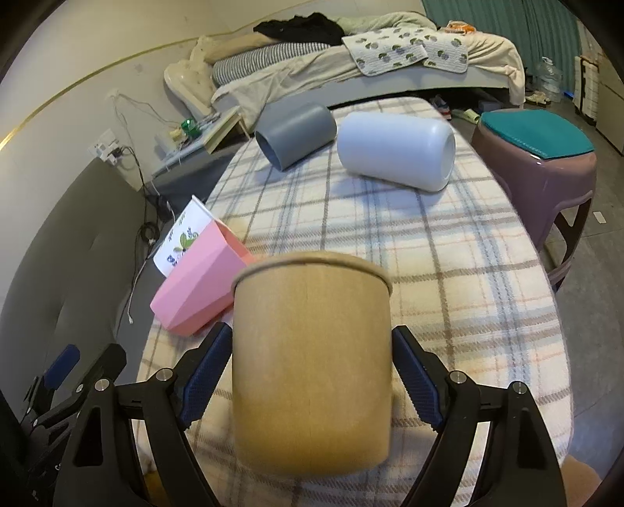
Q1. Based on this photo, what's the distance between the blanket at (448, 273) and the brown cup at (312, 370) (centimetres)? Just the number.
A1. 12.8

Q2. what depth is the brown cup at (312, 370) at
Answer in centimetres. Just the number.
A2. 7.9

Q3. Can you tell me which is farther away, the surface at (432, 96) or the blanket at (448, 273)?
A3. surface at (432, 96)

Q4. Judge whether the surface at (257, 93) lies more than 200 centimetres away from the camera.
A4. no

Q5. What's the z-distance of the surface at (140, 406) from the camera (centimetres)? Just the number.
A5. 5.5

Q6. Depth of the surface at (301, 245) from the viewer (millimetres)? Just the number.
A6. 223

